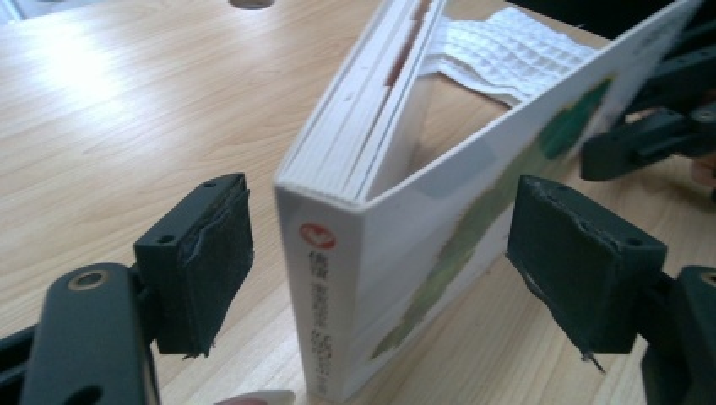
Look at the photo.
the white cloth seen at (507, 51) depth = 325 mm
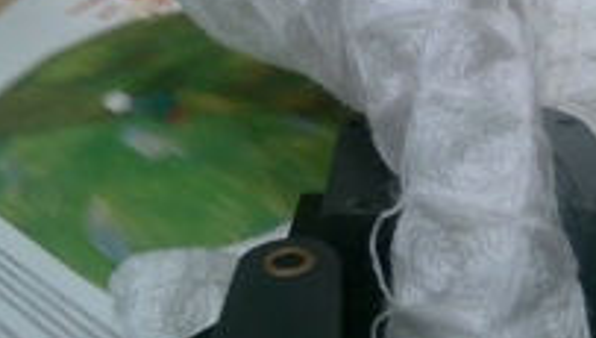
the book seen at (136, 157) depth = 146 mm
